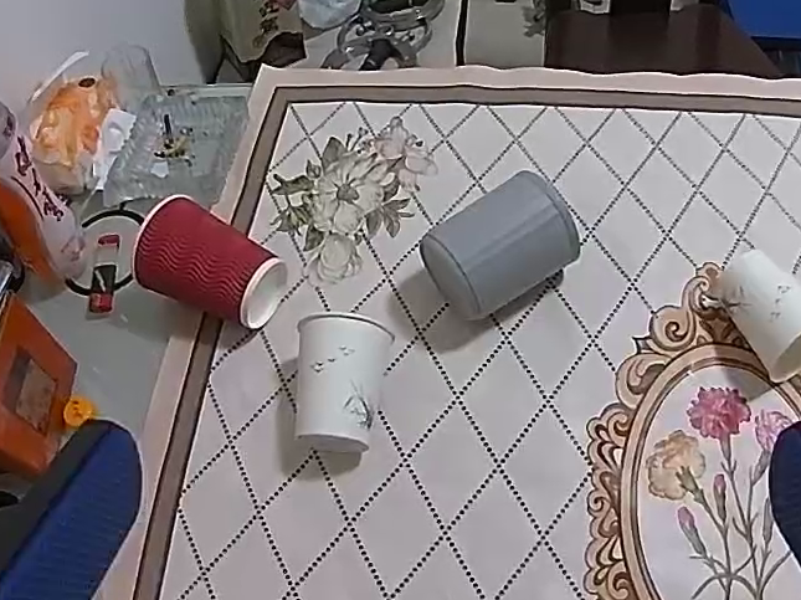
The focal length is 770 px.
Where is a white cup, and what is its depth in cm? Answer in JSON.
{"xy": [787, 324], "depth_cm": 51.2}
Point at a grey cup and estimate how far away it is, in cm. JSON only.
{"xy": [491, 251], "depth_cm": 55.9}
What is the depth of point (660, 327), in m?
0.589
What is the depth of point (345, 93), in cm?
78.4
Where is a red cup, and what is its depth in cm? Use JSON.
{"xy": [194, 257], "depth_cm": 57.4}
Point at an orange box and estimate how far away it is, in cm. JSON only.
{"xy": [0, 425], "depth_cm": 46.9}
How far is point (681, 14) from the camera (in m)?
1.372
